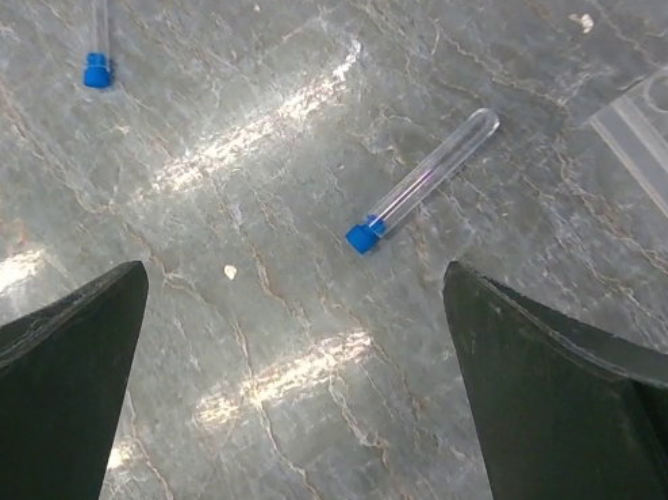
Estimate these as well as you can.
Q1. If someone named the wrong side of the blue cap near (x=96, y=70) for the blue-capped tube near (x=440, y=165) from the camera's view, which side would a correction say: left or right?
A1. Right

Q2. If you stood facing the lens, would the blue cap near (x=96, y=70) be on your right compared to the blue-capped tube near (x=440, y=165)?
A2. Yes

